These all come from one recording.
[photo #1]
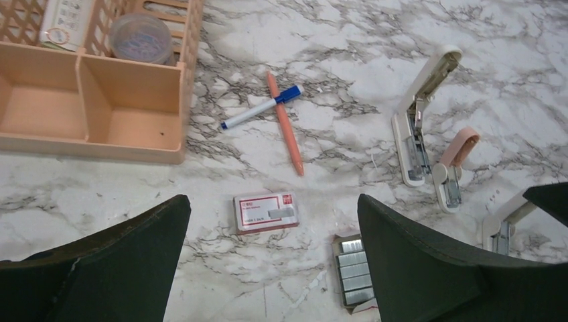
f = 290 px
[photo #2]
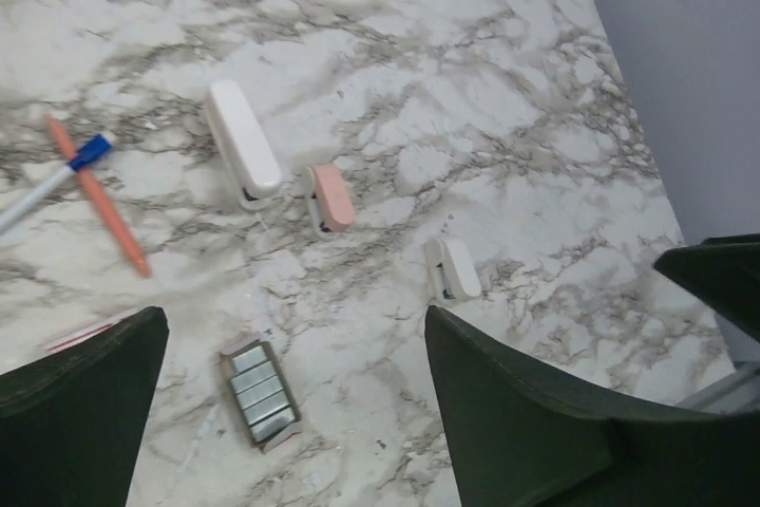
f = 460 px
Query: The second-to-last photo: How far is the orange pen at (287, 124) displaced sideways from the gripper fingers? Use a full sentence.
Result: Measured left/right from the fingertips, the orange pen at (287, 124) sits 0.9cm to the right.
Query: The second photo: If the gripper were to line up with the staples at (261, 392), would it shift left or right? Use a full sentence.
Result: With respect to the fingers, the staples at (261, 392) is located on the left.
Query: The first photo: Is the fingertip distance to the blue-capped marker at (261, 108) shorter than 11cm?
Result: No
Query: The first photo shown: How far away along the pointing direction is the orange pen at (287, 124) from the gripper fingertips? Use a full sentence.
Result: Moving straight along its axis, the tool tip reaches the level of the orange pen at (287, 124) after 18.4cm.
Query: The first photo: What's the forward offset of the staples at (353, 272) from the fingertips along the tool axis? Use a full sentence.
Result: The gripper's remaining advance to be level with the staples at (353, 272) is 3.4cm.
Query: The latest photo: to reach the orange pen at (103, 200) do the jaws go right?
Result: No
